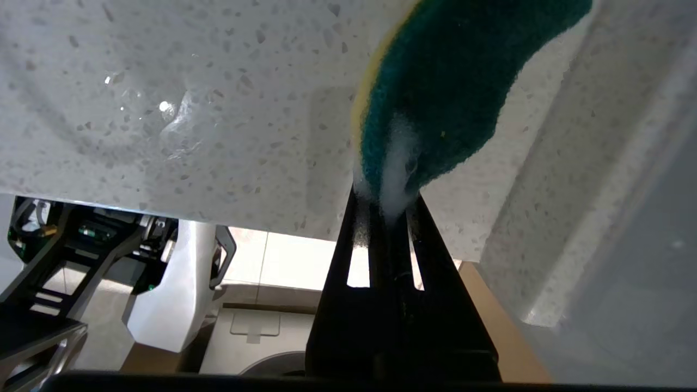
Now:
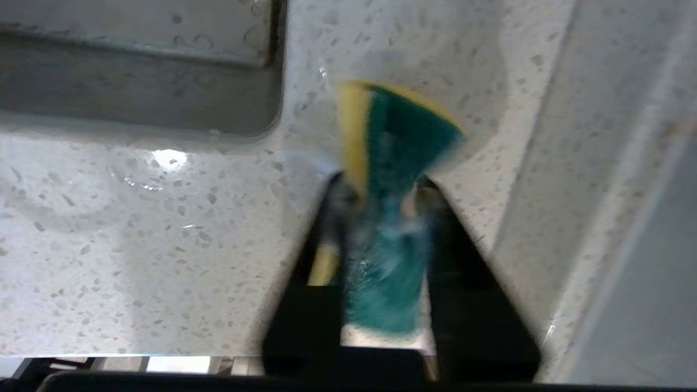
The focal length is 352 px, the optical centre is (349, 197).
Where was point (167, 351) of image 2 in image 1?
[188, 213]
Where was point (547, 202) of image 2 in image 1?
[605, 78]
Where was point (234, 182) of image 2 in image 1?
[286, 20]
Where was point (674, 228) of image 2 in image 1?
out of view
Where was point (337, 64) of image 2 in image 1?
out of view
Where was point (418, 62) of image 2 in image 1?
out of view
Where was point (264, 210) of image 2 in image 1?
[312, 60]
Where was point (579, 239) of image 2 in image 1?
[642, 104]
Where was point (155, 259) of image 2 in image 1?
[191, 101]
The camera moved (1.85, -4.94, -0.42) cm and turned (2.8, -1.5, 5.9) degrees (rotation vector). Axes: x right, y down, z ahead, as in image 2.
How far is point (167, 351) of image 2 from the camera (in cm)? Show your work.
Same point in image 1: (188, 213)
Lens distortion: small
With the camera's turn undone = (188, 213) rotated by (-2.8, 1.5, -5.9) degrees = (202, 246)
Parallax in y = 246 - 351 = -105 px
Pixels from centre = 246 - 197 = 49 px
Depth = (focal length * move down - pixels from centre * move ahead) / parallax = (352 * (-4.94) - 49 * (-0.42)) / (-105) = (-1738.88 - (-20.58)) / (-105) = -1718.3 / (-105) = 16.4 cm
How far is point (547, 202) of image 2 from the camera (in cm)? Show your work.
Same point in image 1: (605, 78)
Lens distortion: small
With the camera's turn undone = (605, 78) rotated by (-2.8, 1.5, -5.9) degrees = (602, 69)
Parallax in y = 69 - 202 = -133 px
Pixels from centre = 69 - 197 = -128 px
Depth = (focal length * move down - pixels from centre * move ahead) / parallax = (352 * (-4.94) - (-128) * (-0.42)) / (-133) = (-1738.88 - 53.76) / (-133) = -1792.64 / (-133) = 13.5 cm
